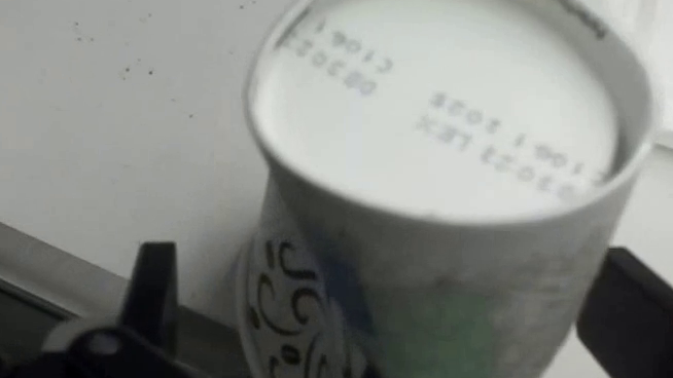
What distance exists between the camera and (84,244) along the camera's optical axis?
22.1cm

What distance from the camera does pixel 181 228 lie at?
0.229 meters

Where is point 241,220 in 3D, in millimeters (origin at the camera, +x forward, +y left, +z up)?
(233, 30, -10)

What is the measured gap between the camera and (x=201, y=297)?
217 mm

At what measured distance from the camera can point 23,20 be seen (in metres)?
0.268

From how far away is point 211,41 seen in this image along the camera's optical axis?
27.4cm

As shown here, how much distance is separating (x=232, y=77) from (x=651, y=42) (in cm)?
14.5

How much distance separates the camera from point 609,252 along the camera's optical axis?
15.9 cm

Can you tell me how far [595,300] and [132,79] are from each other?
0.169 metres

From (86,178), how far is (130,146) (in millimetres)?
18

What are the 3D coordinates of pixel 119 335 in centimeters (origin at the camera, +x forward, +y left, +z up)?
(11.4, 3.4, -2.3)

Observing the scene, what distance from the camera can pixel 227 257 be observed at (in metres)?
0.225

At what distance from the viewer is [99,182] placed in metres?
0.234

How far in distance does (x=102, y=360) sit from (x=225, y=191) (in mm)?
133

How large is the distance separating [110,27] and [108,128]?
4.8 centimetres

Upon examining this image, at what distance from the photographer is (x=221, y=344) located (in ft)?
0.674

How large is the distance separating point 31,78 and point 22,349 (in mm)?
95

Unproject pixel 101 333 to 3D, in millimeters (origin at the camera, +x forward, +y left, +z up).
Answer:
(112, 36, -22)
